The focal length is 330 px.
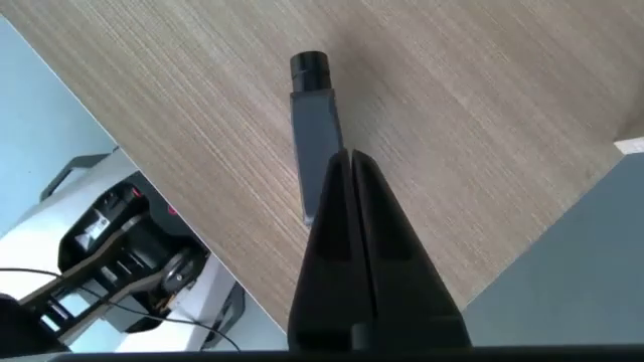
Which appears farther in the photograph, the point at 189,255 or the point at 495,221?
the point at 189,255

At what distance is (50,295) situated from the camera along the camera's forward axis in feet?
2.166

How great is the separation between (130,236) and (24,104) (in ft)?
2.187

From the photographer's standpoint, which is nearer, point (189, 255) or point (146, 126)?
point (146, 126)

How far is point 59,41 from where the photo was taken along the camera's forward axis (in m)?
0.303

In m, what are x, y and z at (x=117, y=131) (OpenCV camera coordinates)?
(-0.186, -0.044, 0.298)

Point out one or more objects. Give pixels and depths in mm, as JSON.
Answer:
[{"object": "bottle", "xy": [314, 120], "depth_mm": 230}]

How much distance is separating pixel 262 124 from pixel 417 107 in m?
0.139

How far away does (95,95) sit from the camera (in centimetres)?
30.0

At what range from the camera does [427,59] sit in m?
0.296

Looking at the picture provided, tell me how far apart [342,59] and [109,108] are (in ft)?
0.712

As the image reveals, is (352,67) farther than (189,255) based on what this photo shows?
No

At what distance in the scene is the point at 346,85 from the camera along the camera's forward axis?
296 mm

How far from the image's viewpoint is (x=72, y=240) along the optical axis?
81.8 cm

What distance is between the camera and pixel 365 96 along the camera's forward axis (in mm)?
295

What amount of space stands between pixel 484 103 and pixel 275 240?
0.222 meters

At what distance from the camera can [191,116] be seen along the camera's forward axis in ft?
0.977

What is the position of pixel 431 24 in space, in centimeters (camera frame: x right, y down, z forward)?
(9.9, -14.1, 29.8)
